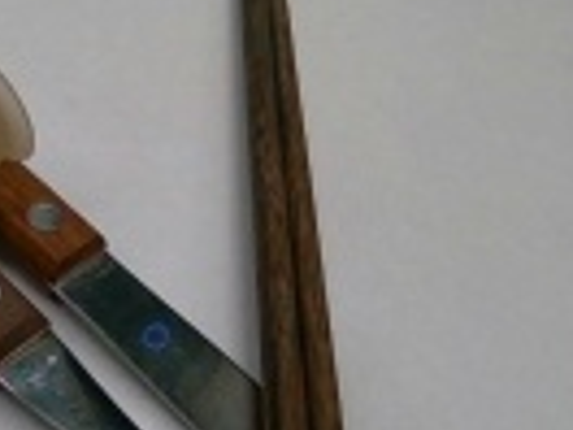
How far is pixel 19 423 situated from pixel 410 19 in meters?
0.148

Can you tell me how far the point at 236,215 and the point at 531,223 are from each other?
2.43 inches

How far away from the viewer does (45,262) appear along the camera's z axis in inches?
6.00

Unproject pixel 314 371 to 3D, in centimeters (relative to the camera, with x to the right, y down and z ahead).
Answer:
(0.4, 2.5, 15.6)

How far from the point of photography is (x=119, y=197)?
177mm

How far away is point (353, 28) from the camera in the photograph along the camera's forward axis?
0.234 m

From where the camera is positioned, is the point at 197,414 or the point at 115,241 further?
the point at 115,241

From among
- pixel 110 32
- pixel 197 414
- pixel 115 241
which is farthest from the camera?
pixel 110 32

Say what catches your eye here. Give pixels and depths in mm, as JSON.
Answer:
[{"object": "wooden-handled knife", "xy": [188, 371], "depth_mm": 152}]

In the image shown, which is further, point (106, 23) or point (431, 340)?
point (106, 23)

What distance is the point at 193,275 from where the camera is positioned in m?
0.170

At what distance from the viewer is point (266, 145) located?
0.631 feet

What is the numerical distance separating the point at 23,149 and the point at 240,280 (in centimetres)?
4.6

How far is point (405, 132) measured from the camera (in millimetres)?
214

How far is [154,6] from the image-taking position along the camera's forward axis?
22.0 centimetres

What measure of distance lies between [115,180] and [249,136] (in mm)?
32

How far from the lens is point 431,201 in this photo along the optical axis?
201 mm

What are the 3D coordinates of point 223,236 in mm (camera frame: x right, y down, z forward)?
(-12, 4, 178)
